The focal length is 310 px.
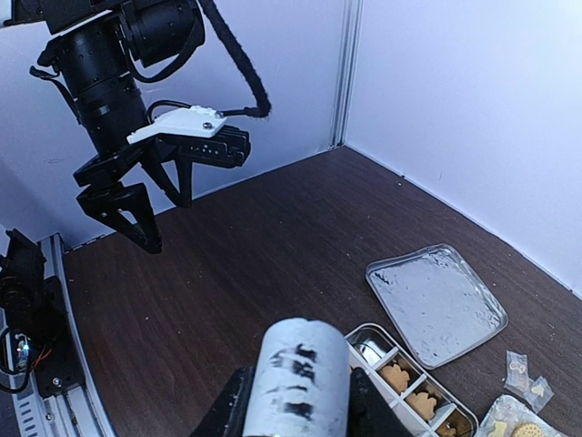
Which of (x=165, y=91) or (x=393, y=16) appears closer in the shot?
(x=165, y=91)

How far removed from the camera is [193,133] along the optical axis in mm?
215

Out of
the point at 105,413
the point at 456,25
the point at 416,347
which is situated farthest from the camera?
the point at 456,25

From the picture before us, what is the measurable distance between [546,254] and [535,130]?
0.817 feet

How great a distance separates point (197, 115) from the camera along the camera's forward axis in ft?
0.762

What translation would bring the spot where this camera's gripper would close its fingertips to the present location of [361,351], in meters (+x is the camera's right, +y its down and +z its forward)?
(0.074, 0.101, 0.234)

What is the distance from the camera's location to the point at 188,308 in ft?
1.268

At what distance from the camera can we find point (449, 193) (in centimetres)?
63.1

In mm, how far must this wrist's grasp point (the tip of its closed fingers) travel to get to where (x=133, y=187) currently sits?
192

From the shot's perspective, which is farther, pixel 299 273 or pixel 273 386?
pixel 299 273

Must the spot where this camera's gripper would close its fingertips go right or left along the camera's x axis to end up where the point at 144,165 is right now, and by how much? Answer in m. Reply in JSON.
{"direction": "left", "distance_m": 0.132}

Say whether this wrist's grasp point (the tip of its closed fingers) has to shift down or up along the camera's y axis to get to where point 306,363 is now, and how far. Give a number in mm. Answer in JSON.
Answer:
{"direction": "up", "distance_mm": 20}

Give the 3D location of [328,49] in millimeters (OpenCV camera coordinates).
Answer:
(79, -393, 655)

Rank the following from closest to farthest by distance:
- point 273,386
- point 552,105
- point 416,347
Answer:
point 273,386
point 416,347
point 552,105

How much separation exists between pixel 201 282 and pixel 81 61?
32.8 cm

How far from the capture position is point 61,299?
14.03 inches

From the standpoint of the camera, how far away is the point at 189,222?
522 mm

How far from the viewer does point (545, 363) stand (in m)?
0.320

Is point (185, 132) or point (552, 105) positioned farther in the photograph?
point (552, 105)

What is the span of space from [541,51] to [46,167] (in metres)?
0.875

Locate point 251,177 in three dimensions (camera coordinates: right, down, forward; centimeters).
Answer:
(-9.2, -8.0, 64.2)

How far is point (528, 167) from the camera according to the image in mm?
467

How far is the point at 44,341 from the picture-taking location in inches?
11.23

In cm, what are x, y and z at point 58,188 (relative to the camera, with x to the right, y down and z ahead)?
(-41.5, -4.8, 42.9)

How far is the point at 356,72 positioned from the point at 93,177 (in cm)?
67.6

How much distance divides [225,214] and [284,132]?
10.63 inches

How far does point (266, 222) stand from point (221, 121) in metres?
0.319
